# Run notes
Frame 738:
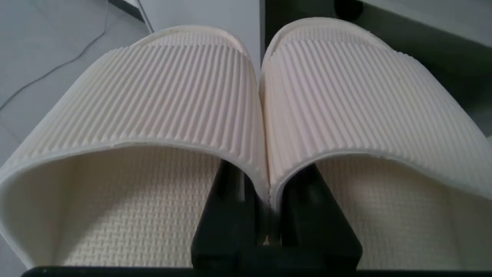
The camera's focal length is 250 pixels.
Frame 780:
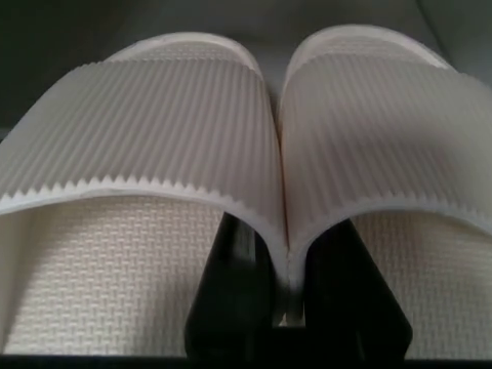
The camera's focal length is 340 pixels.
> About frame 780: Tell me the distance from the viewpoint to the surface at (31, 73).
The surface at (31, 73) lies at roughly 0.268 meters from the camera.
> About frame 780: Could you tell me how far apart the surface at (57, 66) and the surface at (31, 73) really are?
The segment joining the surface at (57, 66) and the surface at (31, 73) has a length of 0.021 meters.
